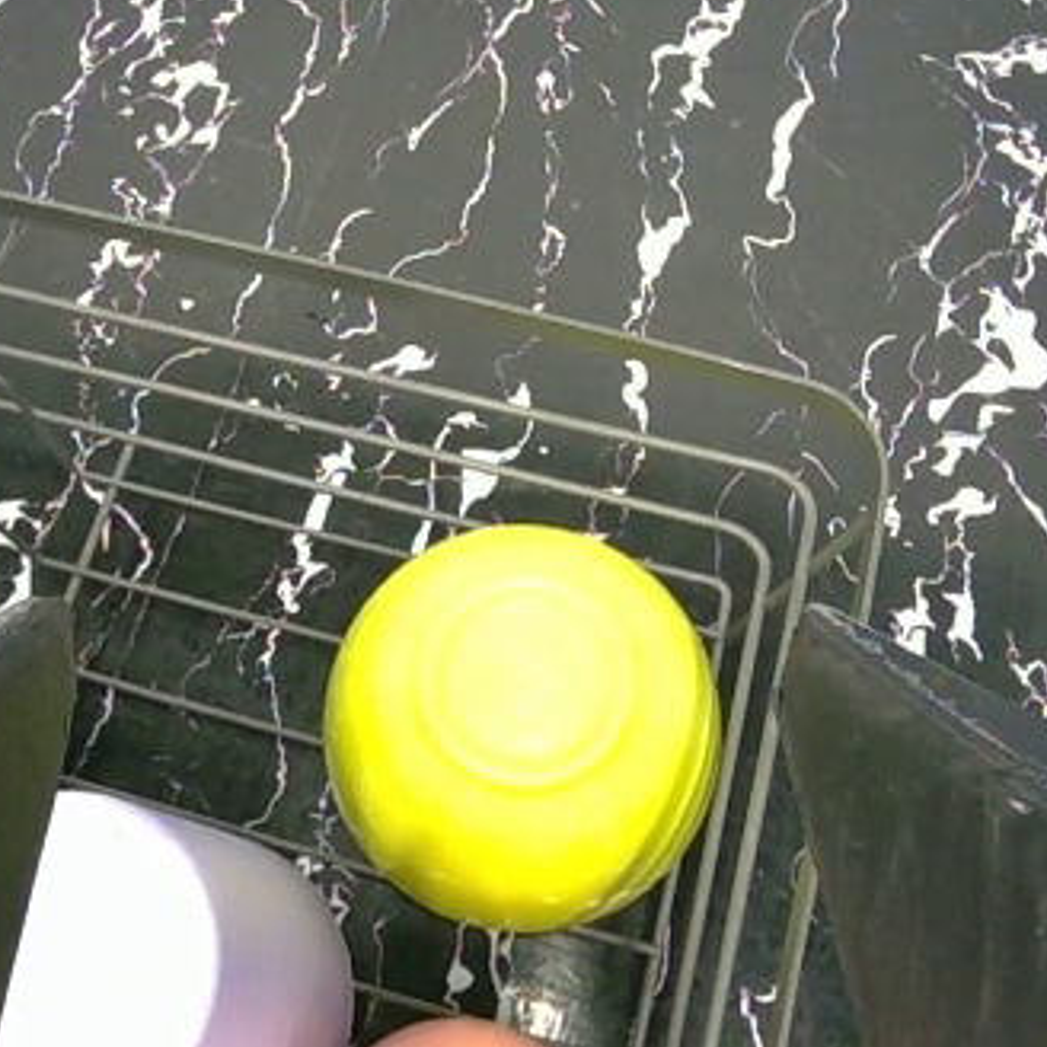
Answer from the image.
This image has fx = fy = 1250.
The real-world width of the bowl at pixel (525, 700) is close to 100 mm.
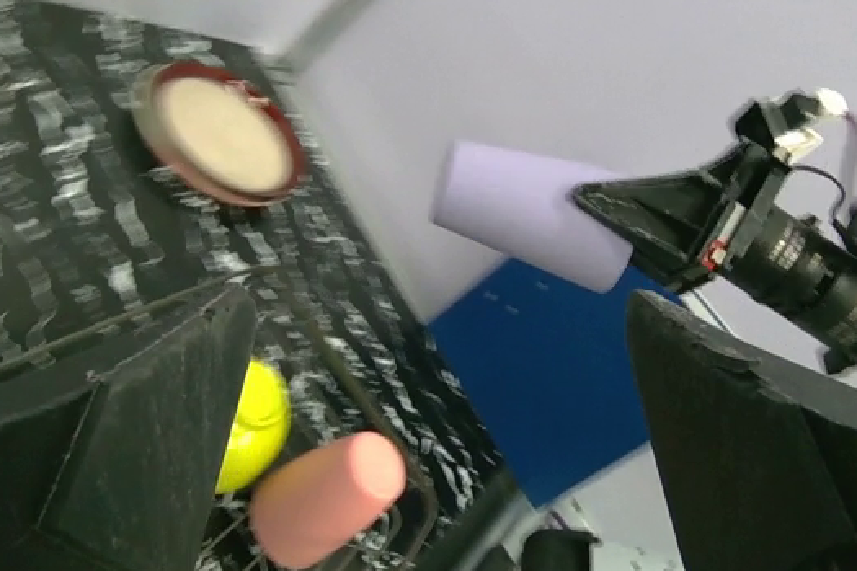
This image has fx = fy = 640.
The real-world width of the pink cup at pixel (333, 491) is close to 69 mm.
